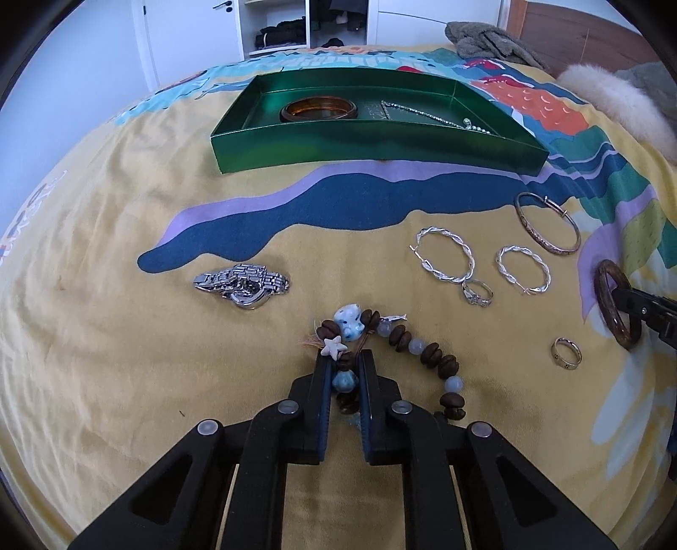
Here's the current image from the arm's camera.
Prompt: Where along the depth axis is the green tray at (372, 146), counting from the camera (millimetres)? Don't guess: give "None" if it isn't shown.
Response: Looks like 173 mm.

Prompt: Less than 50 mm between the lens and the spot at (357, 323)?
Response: No.

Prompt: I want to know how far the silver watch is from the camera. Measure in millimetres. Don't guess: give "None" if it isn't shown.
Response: About 125 mm from the camera.

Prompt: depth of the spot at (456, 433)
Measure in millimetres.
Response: 69 mm, roughly.

